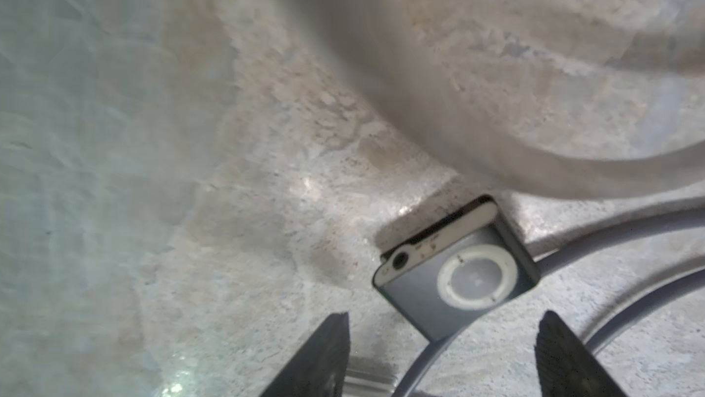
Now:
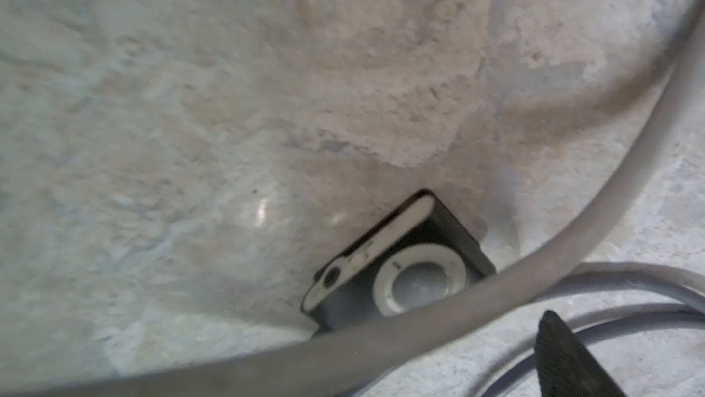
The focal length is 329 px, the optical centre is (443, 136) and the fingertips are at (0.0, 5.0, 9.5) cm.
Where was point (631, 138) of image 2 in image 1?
out of view
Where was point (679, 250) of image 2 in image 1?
out of view
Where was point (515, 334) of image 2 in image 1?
[647, 265]
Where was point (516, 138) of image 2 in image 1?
[691, 47]
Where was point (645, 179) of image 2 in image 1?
out of view
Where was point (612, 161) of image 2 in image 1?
out of view
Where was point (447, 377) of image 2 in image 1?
[574, 303]
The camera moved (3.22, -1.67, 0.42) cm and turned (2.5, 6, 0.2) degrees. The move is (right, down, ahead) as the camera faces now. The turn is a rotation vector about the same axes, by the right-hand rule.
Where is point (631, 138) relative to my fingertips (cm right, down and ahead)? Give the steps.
Same point in image 1: out of view, so can't triangulate
Depth by eye ~ 8.5 cm
Right of the camera = (x - centre x) * depth / focal length = (631 - 443) * 8.5 / 329 = 4.9 cm
Down from the camera = (y - centre y) * depth / focal length = (138 - 136) * 8.5 / 329 = 0.1 cm
Offset = (right, down, depth) - fingertips = (4.9, 0.1, 8.5) - (0.0, 5.0, 9.5) = (4.9, -4.9, -1.0) cm
Between the fingers? no
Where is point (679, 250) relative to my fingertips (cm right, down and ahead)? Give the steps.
Same point in image 1: out of view, so can't triangulate
Depth by eye ~ 10.7 cm
Right of the camera ~ 7.7 cm
Down from the camera ~ 3.5 cm
Offset = (right, down, depth) - fingertips = (7.7, 3.5, 10.7) - (0.0, 5.0, 9.5) = (7.7, -1.5, 1.2) cm
Between the fingers? no
